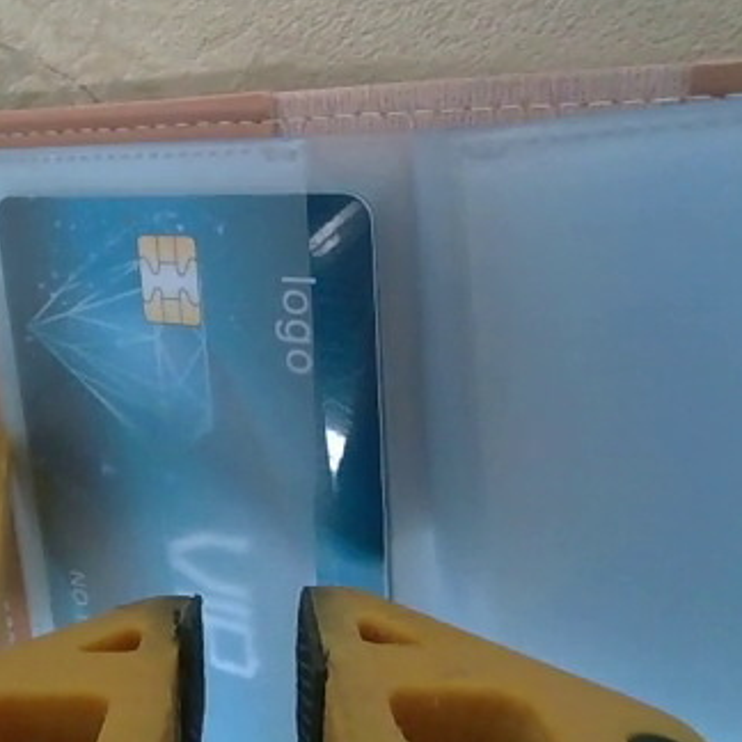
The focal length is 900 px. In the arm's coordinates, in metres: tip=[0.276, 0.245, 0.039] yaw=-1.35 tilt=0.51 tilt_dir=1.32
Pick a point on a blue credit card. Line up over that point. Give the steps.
Blue credit card: pixel (193, 335)
Spot straight below the gripper: (327, 546)
Offset right in the picture: about -0.018 m
Offset up in the picture: about 0.025 m
Picture right, in the arm's axes = (cos(yaw), sin(yaw)) = (cos(-1.35), sin(-1.35)) = (0.219, -0.976)
Picture up, in the arm's axes = (-sin(yaw), cos(yaw)) = (0.976, 0.219)
Move = offset right * picture right + offset up * picture up = -0.018 * (0.219, -0.976) + 0.025 * (0.976, 0.219) = (0.020, 0.023) m
New position = tip + move = (0.276, 0.245) + (0.020, 0.023) = (0.296, 0.268) m
Length of the move = sqrt(0.020^2 + 0.023^2) = 0.030 m
Lined up already (within 0.02 m)? 0.030 >= 0.02, so no
